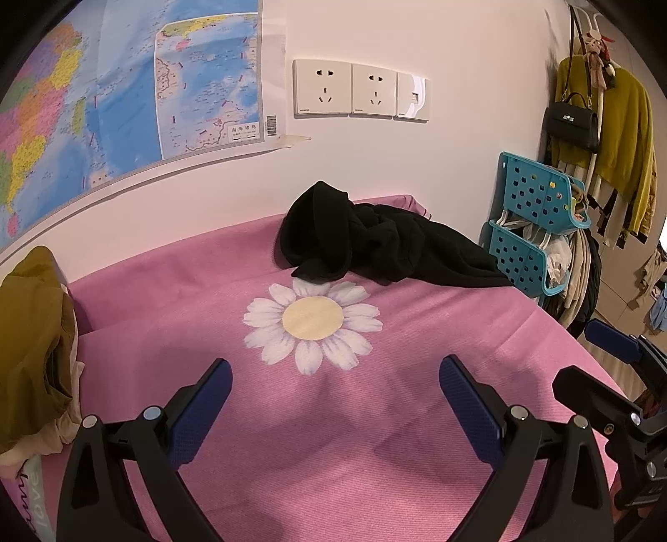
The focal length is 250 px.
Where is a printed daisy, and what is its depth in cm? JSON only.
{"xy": [313, 321], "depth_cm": 28.0}
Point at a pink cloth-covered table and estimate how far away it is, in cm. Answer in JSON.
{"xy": [333, 437], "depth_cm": 17.6}
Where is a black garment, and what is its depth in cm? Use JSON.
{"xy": [375, 242], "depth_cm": 28.9}
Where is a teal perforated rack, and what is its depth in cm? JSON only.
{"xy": [537, 220], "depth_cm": 50.2}
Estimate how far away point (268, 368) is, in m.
0.230
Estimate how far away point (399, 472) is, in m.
0.150
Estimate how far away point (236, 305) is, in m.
0.296
